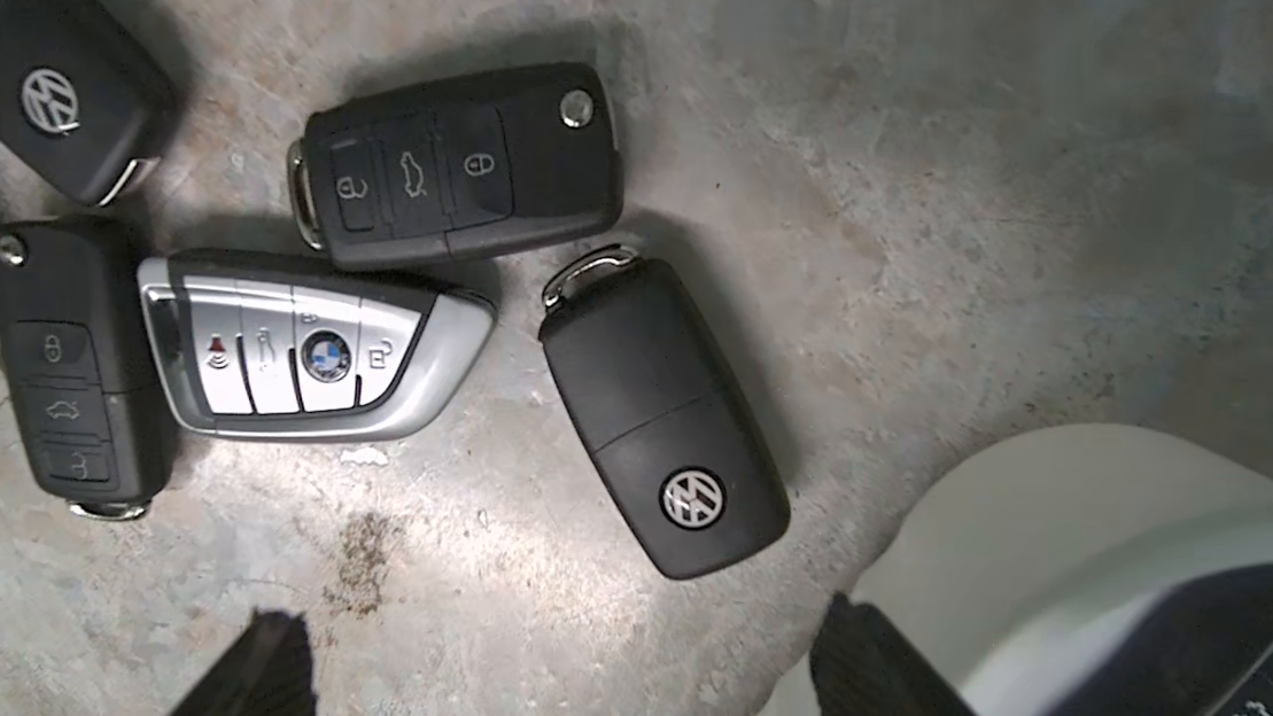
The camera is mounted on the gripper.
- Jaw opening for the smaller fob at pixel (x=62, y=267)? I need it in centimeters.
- 3.3 centimeters
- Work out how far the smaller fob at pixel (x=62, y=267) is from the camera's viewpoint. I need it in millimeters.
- 171 millimeters
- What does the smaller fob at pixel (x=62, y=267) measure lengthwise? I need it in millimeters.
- 66 millimeters
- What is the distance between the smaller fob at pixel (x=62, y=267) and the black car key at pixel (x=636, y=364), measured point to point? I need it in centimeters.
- 12.7 centimeters
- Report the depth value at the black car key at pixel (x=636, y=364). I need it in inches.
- 6.3 inches
